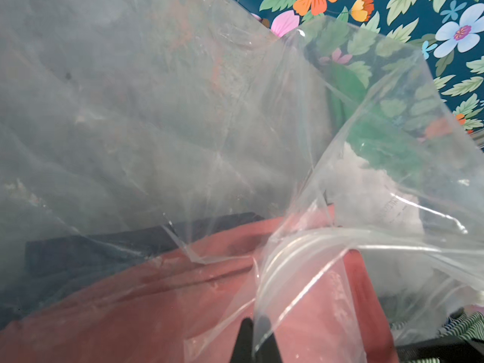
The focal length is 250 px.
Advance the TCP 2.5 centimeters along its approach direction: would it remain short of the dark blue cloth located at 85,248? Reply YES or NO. YES.
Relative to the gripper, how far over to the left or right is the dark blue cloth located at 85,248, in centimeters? Left by 10.7 centimeters.
